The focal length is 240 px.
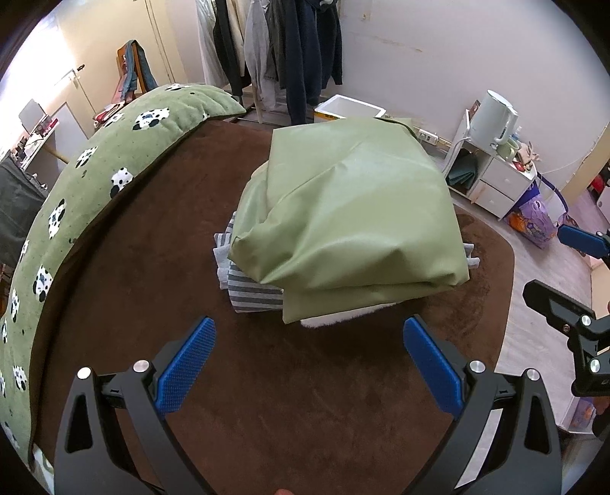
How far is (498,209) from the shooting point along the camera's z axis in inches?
36.86

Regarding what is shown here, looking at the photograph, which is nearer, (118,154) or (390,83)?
(118,154)

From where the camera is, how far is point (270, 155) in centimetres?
32.1

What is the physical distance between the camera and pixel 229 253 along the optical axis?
22.7 cm

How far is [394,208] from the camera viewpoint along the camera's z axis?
0.251 metres

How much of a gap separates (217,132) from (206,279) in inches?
17.68

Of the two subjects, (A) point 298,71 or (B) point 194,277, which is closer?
(B) point 194,277

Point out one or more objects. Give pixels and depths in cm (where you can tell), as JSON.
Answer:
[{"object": "green garment", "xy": [343, 213], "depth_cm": 25.4}, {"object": "green cow-print quilt", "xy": [95, 160]}, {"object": "brown bed cover", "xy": [160, 274], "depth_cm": 41.6}, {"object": "striped grey cloth", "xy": [248, 293], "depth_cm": 36.7}]

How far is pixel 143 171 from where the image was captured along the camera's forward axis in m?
0.494

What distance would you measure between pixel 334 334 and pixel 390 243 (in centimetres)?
20.8

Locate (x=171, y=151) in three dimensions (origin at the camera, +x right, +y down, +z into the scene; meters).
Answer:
(-0.410, -0.300, 0.571)

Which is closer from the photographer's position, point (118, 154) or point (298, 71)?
point (118, 154)

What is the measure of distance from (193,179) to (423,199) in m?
0.519

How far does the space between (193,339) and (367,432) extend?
35.7 centimetres

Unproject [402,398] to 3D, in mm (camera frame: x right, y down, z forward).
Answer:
(158, 246, 309)

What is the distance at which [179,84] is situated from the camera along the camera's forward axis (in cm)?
61.5

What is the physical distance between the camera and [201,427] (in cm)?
28.5

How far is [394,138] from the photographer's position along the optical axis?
0.336 meters
